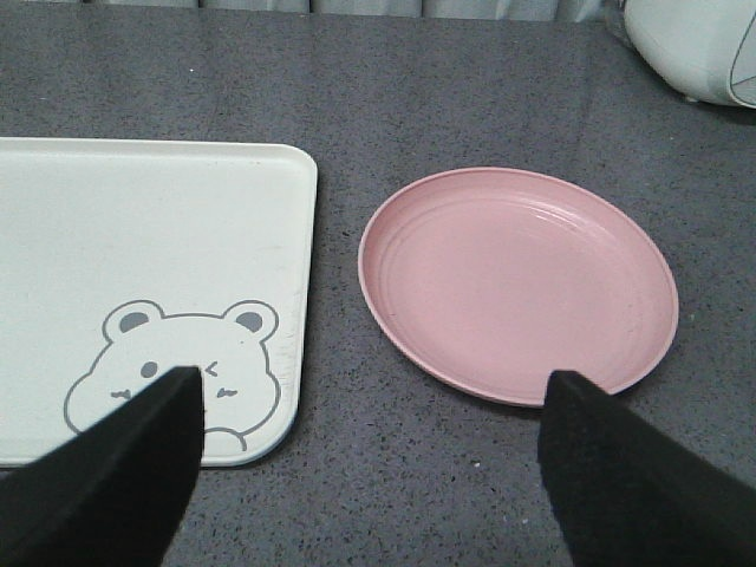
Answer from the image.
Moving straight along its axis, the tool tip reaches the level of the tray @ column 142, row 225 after 30.1 cm.
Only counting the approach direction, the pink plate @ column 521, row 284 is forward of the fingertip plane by 25.8 cm.
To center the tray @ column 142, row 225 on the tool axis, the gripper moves 16.4 cm to the left and 5.3 cm down.
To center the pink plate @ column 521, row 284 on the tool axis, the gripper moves 9.9 cm to the right and 8.2 cm down.
